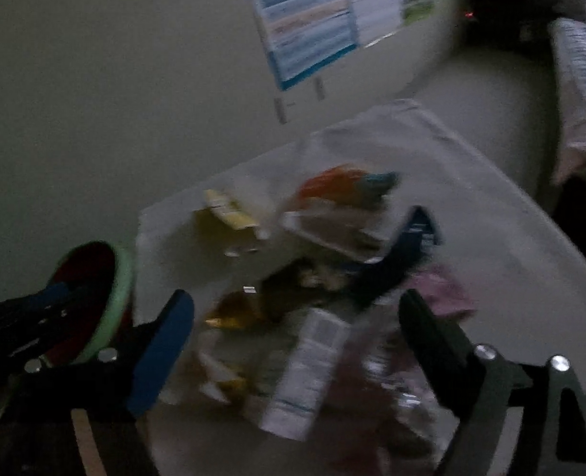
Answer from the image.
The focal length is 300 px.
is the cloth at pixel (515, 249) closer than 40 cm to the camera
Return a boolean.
true
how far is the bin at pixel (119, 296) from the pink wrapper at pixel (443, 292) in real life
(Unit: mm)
367 mm
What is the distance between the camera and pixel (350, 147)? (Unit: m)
0.438 m
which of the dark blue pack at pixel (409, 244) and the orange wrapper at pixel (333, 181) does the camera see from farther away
the orange wrapper
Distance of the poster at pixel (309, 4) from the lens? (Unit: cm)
64.0 cm
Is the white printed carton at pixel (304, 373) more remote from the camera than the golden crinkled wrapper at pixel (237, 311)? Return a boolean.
false
